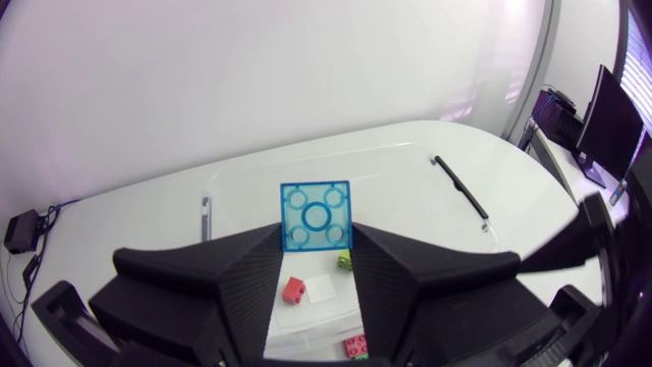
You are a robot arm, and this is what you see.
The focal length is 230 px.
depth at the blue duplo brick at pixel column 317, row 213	0.10 meters
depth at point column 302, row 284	0.29 meters
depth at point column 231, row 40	0.37 meters
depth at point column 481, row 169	0.53 meters
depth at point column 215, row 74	0.40 meters
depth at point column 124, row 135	0.37 meters
